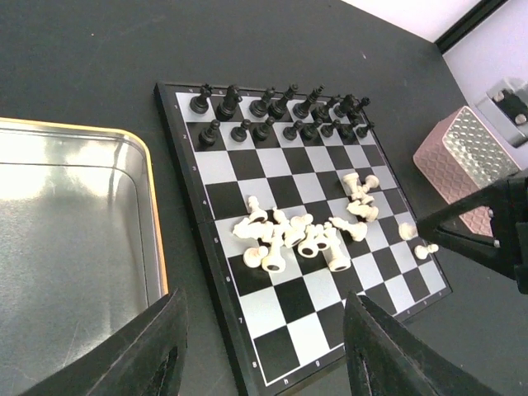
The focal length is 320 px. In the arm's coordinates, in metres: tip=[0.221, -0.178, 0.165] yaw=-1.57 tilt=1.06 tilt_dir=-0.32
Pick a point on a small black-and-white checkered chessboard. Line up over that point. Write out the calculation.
Small black-and-white checkered chessboard: at (281, 319)
Spot straight below the gripper: (152, 351)
Gap right in the picture ≈ 0.092 m
Gap up in the picture ≈ 0.028 m
Picture right, in the arm's axes = (cos(yaw), sin(yaw)) = (cos(-1.57), sin(-1.57)) = (0.001, -1.000)
Picture up, in the arm's axes = (-sin(yaw), cos(yaw)) = (1.000, 0.001)
Move = gap right * picture right + gap up * picture up = 0.092 * (0.001, -1.000) + 0.028 * (1.000, 0.001) = (0.028, -0.092) m
Goal = tip + move = (0.221, -0.178) + (0.028, -0.092) = (0.249, -0.270) m
Length of the move = sqrt(0.028^2 + (-0.092)^2) = 0.096 m
Already lined up (within 0.02 m)? 0.096 >= 0.02, so no
